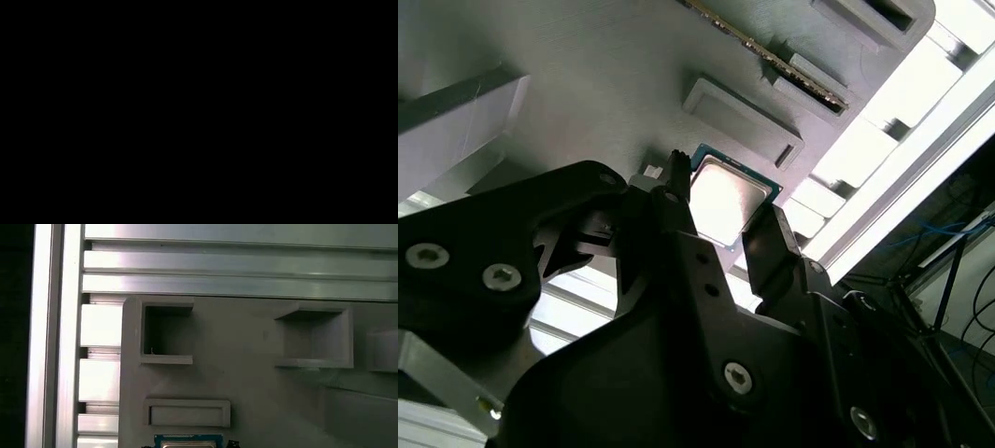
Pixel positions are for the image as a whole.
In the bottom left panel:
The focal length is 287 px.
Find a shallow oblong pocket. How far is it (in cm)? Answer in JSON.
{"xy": [188, 414], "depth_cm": 19.2}
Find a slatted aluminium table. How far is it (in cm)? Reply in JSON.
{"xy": [231, 226], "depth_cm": 21.5}
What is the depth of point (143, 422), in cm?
19.2
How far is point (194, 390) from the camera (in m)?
0.203
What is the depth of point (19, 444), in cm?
104.8
